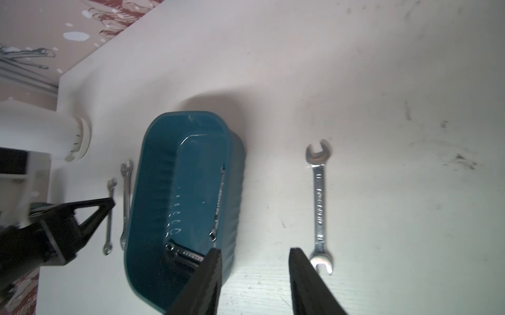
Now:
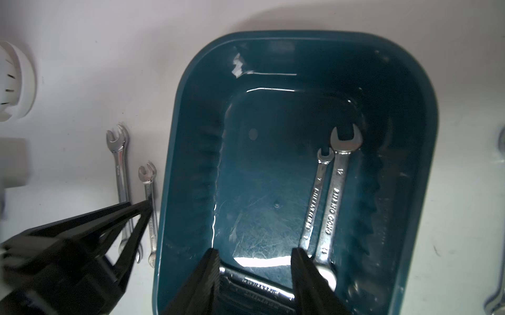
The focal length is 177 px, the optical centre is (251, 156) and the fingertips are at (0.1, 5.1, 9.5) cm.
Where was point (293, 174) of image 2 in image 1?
[210, 182]
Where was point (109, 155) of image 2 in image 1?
[121, 178]
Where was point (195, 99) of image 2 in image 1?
[152, 143]
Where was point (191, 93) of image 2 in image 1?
[149, 141]
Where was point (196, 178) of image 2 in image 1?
[155, 185]
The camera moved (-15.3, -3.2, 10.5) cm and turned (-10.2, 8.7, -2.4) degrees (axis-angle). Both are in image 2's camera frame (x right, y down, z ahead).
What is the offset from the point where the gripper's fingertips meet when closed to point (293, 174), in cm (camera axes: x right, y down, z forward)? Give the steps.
Same point in image 1: (210, 182)
Lens distortion: small
With the camera's turn undone = (210, 182) rotated by (10.2, -8.7, 2.4) degrees = (180, 148)
Disparity in x = 180 - 293 = -113 px
Pixels from centre = 180 - 251 = -71 px
Depth = (focal length × move right - pixels from centre × move ahead) / disparity = (177 × (-15.3) - (-71) × 10.5) / (-113) = (-2708.1 - (-745.5)) / (-113) = -1962.6 / (-113) = 17.4 cm
Right of the camera ≈ 4.0 cm
Down from the camera ≈ 1.6 cm
From the fingertips = (right, down, depth) - fingertips = (4.0, 1.6, 17.4) - (0.1, 5.1, 9.5) = (3.9, -3.5, 7.9) cm
If I closed now, would that point be between the fingertips? no
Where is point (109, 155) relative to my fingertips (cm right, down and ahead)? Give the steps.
Same point in image 1: (121, 178)
Lens distortion: small
With the camera's turn undone = (121, 178) rotated by (10.2, -8.7, 2.4) degrees = (74, 140)
Disparity in x = 74 - 109 = -35 px
Pixels from centre = 74 - 251 = -177 px
Depth = (focal length × move right - pixels from centre × move ahead) / disparity = (177 × (-15.3) - (-177) × 10.5) / (-35) = (-2708.1 - (-1858.5)) / (-35) = -849.6 / (-35) = 24.3 cm
Right of the camera ≈ -19.7 cm
Down from the camera ≈ -0.1 cm
From the fingertips = (right, down, depth) - fingertips = (-19.7, -0.1, 24.3) - (0.1, 5.1, 9.5) = (-19.8, -5.2, 14.8) cm
If I closed now, would that point be between the fingertips? no
